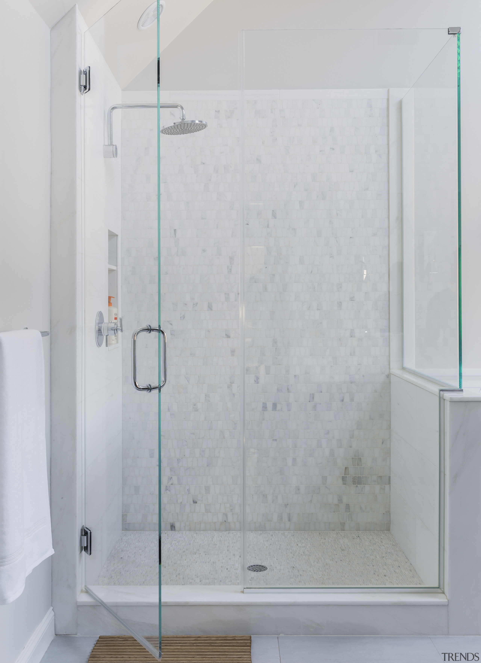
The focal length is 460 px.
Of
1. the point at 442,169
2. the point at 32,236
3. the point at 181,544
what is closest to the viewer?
the point at 32,236

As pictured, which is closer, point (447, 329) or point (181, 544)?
point (447, 329)

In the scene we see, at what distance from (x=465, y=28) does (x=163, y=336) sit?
2.40 m

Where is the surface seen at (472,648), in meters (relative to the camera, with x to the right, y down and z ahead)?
(0.84, 1.14, 1.67)

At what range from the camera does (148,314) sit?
151 centimetres

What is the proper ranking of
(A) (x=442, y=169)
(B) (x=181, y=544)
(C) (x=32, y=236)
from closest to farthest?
(C) (x=32, y=236) → (A) (x=442, y=169) → (B) (x=181, y=544)

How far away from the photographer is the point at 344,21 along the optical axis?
248 centimetres

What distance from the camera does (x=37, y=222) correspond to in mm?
1610

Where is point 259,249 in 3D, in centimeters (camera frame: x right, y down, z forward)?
(8, -34, 190)

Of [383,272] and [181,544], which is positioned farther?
[181,544]

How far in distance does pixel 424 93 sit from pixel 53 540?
226cm

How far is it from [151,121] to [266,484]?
143cm

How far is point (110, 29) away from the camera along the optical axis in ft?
5.27

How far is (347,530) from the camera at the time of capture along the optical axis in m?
1.86

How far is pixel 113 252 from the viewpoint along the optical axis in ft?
5.44

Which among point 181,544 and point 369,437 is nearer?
point 369,437

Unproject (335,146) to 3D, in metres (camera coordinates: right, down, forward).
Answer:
(0.38, -0.74, 1.85)

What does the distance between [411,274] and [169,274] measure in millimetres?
1171

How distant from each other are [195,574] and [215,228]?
1.61 metres

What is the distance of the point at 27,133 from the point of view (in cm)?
151

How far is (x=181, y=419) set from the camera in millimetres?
2387

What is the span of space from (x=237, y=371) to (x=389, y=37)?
1605 mm

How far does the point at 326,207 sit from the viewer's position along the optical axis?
72.7 inches
